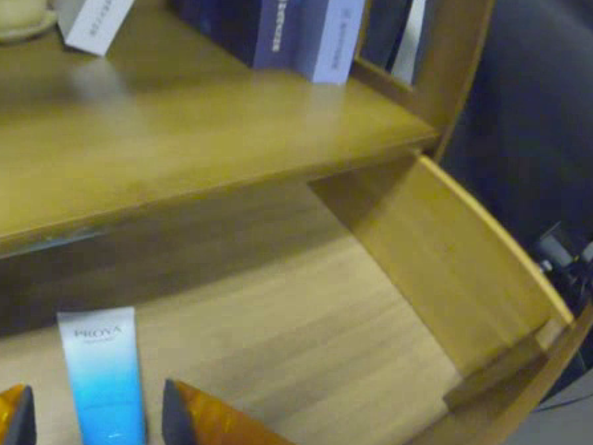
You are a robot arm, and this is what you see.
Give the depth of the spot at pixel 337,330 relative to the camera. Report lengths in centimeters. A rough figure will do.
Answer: 29 cm
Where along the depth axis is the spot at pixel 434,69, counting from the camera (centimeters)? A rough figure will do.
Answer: 29 cm
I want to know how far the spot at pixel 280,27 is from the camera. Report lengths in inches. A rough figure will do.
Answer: 12 in
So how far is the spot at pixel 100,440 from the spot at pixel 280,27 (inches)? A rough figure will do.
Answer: 13 in
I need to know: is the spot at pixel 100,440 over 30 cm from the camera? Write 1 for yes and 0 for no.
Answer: 0
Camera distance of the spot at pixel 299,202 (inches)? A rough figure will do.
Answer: 15 in
